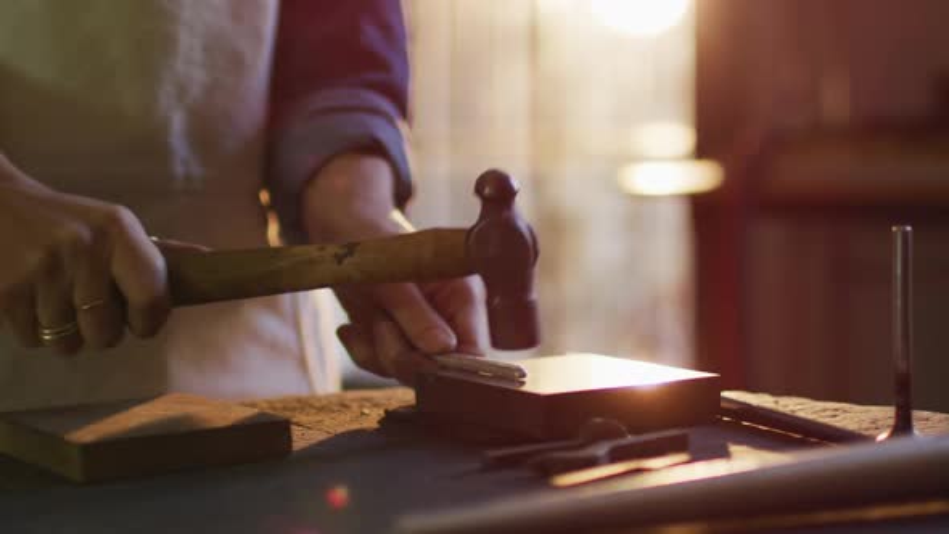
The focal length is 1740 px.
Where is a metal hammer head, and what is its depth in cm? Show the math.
Position in the image: (505, 262)
Endpoints: (492, 171), (517, 349)
Size in pixels = √((517 − 492)² + (349 − 171)²) = 180 px
Real size ≈ 9.6 cm
Distance = focal length × real size ÷ size in pixels = 1740 × 9.6 ÷ 180 = 92.8 cm
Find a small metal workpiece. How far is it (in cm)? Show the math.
Position in the image: (901, 332)
Endpoints: (901, 435), (903, 225)
Size in pixels = √((903 − 901)² + (435 − 225)²) = 210 px
Real size ≈ 10.2 cm
Distance = focal length × real size ÷ size in pixels = 1740 × 10.2 ÷ 210 = 84.5 cm
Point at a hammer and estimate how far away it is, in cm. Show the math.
Position in the image: (391, 261)
Endpoints: (169, 274), (536, 258)
Size in pixels = √((536 − 169)² + (274 − 258)²) = 367 px
Real size ≈ 20.0 cm
Distance = focal length × real size ÷ size in pixels = 1740 × 20.0 ÷ 367 = 94.8 cm
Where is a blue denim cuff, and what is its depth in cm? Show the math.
Position in the image: (327, 142)
Endpoints: (269, 188), (393, 106)
Size in pixels = √((393 − 269)² + (188 − 106)²) = 149 px
Real size ≈ 10.2 cm
Distance = focal length × real size ÷ size in pixels = 1740 × 10.2 ÷ 149 = 119.1 cm
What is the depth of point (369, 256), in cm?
95.3
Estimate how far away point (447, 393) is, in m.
0.905
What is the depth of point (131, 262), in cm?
91.8
